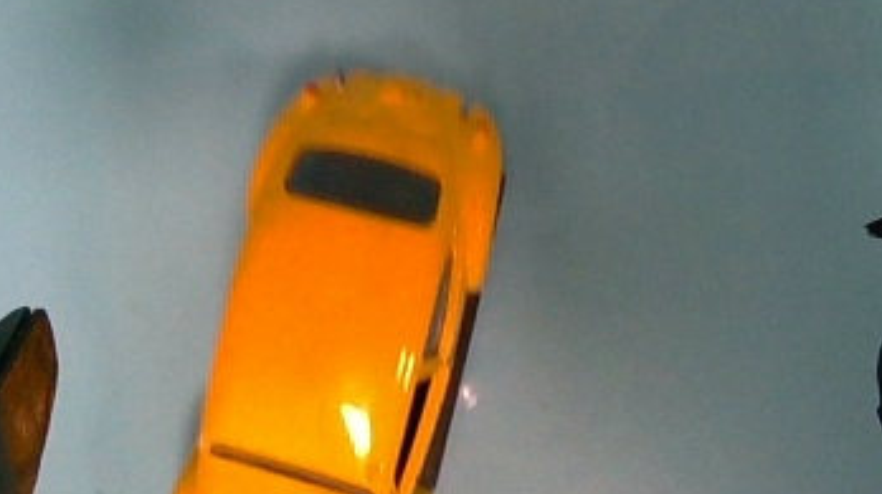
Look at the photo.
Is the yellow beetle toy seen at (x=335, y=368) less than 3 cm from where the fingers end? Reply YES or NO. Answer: NO
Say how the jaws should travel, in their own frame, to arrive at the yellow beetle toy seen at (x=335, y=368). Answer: left: 1.2 cm / down: 4.5 cm / forward: 3.8 cm
